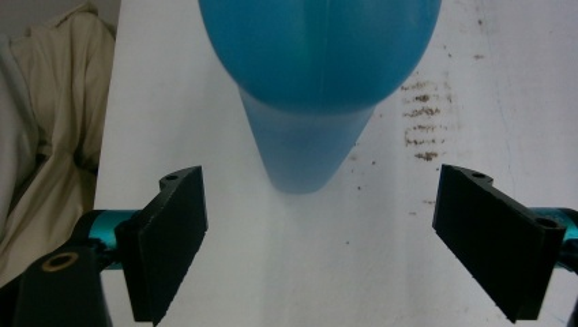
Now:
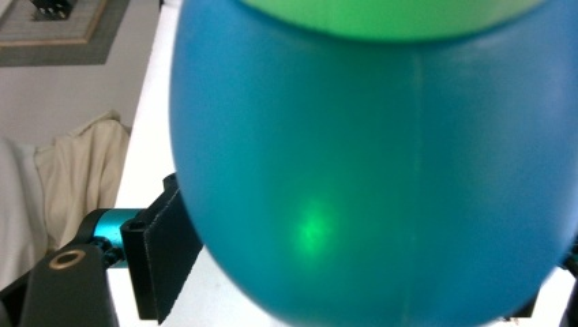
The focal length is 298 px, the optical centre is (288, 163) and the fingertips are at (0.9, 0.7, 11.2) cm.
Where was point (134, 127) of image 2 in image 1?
[118, 31]
